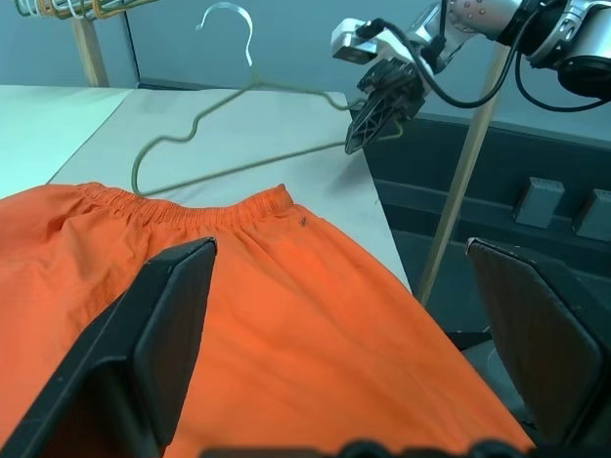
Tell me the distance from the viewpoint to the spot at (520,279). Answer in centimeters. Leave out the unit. 8.0
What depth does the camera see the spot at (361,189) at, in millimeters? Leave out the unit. 458
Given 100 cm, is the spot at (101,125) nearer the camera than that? Yes
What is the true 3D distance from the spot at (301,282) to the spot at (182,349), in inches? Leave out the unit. 9.0
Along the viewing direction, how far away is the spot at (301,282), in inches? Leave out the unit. 12.0
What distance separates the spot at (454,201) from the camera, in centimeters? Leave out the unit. 82.6
